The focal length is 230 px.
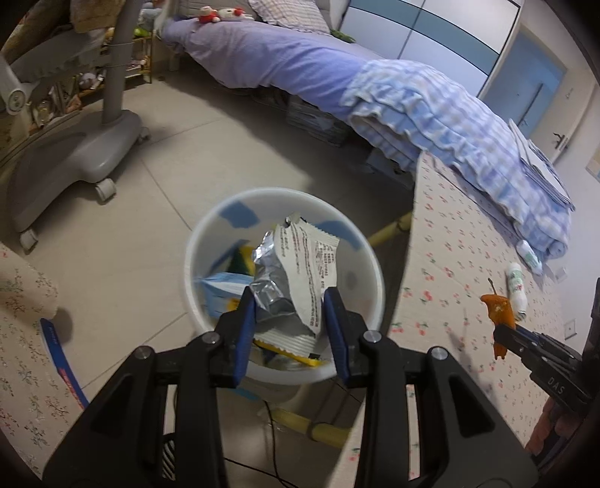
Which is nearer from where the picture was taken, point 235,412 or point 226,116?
point 235,412

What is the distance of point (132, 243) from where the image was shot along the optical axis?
46.5cm

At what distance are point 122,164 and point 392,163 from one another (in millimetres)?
1016

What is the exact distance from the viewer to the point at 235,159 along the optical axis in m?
0.718

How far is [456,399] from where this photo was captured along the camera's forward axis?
0.044 meters

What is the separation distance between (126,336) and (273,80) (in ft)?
2.823

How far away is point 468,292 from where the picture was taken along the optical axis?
22.7cm

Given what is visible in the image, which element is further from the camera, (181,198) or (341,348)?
(181,198)

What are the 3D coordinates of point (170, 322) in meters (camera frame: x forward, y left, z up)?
(0.399, 0.244, -0.175)

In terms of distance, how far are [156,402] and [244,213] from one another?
0.671 ft

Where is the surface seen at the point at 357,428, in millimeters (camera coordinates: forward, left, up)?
(123, -51, -145)

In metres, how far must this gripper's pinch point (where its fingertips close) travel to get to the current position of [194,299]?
0.074

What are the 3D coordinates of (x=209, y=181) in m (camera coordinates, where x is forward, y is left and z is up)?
(0.636, 0.241, 0.160)

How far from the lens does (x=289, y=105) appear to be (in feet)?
2.774

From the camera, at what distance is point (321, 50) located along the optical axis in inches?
21.45

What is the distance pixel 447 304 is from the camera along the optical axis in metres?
0.207

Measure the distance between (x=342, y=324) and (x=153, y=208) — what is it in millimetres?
603

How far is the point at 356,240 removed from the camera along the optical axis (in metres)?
0.239

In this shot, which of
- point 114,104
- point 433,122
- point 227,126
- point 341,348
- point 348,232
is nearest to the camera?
point 341,348

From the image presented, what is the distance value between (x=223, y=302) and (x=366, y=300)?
0.493 ft

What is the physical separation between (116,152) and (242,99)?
71.6 cm

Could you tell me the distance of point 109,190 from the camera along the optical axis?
48.7 cm

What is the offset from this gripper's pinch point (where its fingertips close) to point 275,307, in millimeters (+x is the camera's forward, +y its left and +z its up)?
(-25, 7, 1)

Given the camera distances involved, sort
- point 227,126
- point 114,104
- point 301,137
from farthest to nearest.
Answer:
point 301,137 > point 227,126 > point 114,104

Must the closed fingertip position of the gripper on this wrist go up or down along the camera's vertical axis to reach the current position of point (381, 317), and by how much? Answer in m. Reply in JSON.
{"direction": "down", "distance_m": 0.040}

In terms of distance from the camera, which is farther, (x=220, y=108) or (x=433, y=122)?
(x=220, y=108)

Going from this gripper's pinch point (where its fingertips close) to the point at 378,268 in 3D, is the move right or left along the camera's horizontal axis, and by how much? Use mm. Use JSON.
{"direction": "right", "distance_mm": 90}
